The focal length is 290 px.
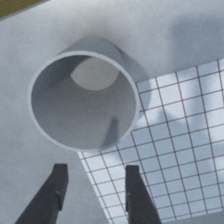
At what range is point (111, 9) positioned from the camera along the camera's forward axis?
0.994ft

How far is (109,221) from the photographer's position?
0.44 meters

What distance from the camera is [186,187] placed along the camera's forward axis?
0.41 m

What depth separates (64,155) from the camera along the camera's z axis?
389 mm

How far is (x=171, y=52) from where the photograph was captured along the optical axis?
322mm

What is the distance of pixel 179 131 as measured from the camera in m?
0.36

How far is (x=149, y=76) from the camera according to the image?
33.5 centimetres

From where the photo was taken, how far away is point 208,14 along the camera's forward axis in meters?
0.30
